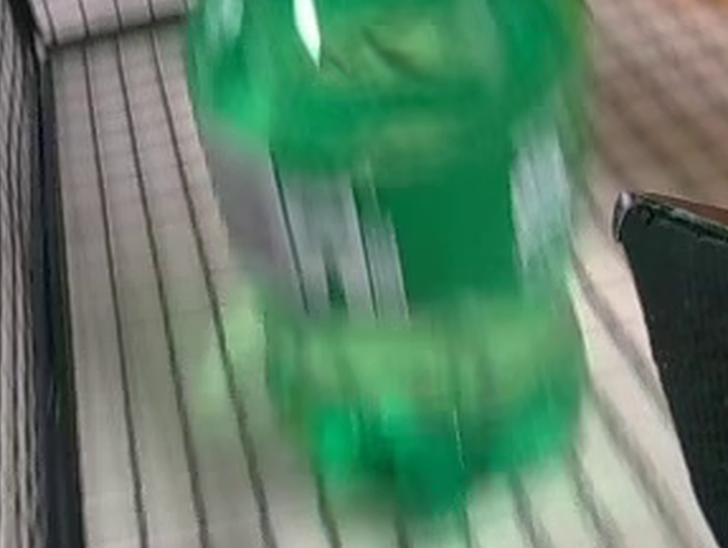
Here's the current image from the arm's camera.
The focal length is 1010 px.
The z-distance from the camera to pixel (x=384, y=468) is 0.222 metres.
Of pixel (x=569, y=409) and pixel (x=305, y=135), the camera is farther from pixel (x=569, y=409).
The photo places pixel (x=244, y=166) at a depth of 0.156 metres.
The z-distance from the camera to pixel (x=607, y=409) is 0.231 metres.
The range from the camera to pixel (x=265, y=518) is 0.221 metres.
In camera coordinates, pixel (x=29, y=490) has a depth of 0.227 metres.
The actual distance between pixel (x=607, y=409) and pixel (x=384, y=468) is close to 0.050 metres.
